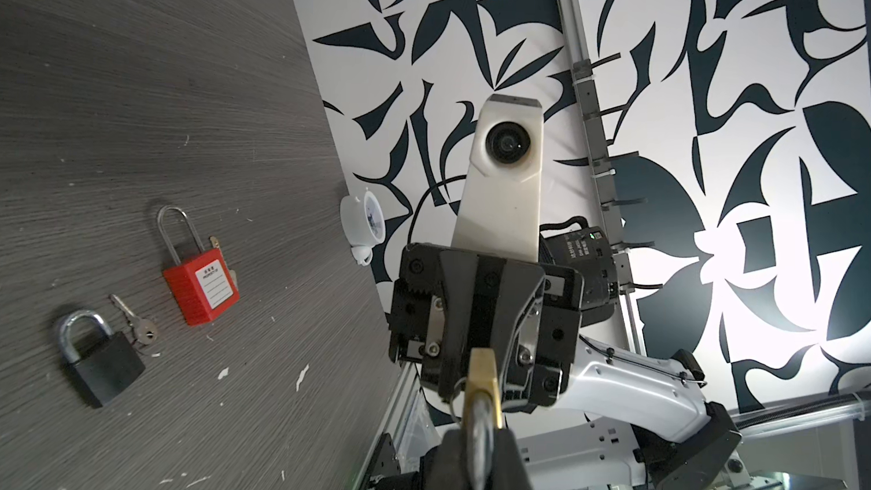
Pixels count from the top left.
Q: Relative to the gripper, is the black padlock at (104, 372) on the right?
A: nope
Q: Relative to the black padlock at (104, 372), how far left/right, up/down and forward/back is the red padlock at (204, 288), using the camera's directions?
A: 0.8 cm to the right, then 3.6 cm up, then 7.2 cm forward
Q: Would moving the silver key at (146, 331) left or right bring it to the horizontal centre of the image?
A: right
